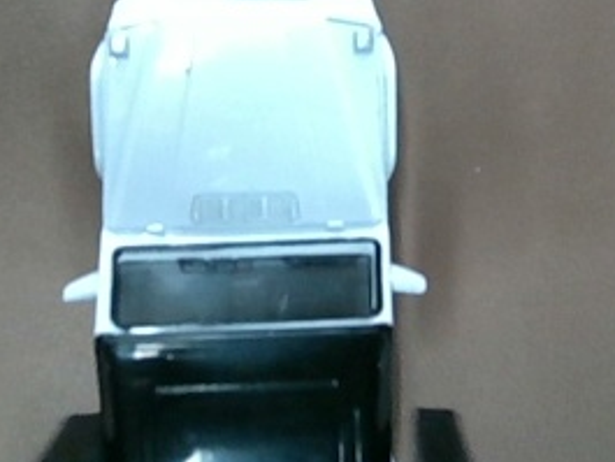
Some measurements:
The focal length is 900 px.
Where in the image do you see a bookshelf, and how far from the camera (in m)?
I don't see a bookshelf.
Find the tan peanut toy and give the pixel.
I can't spot any tan peanut toy.
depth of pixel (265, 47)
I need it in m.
0.138 m
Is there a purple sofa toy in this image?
no
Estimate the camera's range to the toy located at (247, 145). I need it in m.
0.139 m
